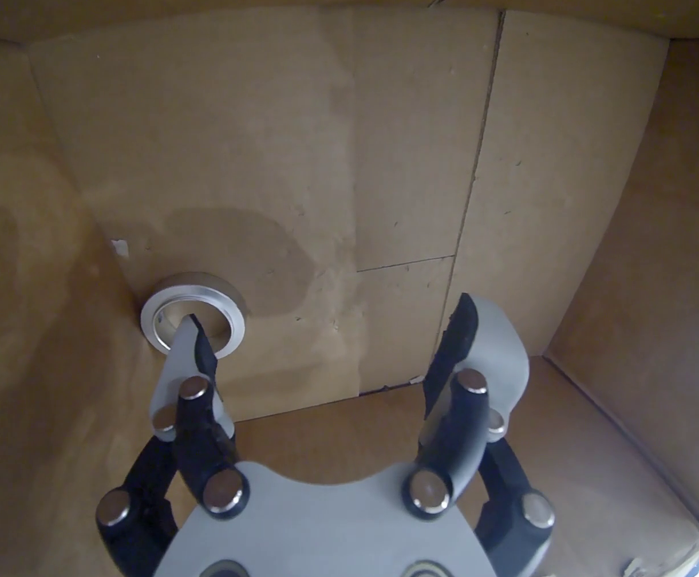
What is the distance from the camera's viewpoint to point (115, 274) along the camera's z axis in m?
0.117

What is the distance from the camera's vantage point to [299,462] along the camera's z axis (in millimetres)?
180

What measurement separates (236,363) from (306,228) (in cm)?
10.0

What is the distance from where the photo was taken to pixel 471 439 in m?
0.066

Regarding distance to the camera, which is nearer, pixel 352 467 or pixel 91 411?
pixel 91 411

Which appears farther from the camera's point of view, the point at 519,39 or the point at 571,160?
the point at 571,160

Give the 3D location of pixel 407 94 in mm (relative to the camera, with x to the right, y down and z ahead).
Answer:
(24, -81, 113)

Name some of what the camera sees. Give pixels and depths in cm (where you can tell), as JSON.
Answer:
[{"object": "box floor", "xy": [416, 158], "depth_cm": 12.9}, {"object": "silver metal ring", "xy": [156, 305]}]

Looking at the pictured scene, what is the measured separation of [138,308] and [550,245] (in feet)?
0.806

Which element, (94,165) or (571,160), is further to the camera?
(571,160)

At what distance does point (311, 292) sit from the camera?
15.7 centimetres

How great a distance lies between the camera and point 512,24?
107mm

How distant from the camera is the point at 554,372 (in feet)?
0.760

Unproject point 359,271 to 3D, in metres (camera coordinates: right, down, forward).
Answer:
(0.004, -0.008, 0.157)

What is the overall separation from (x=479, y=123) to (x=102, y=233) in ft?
0.582

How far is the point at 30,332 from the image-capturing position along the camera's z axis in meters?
0.070

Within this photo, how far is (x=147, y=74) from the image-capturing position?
8.8 centimetres

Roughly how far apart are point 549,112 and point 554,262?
99mm
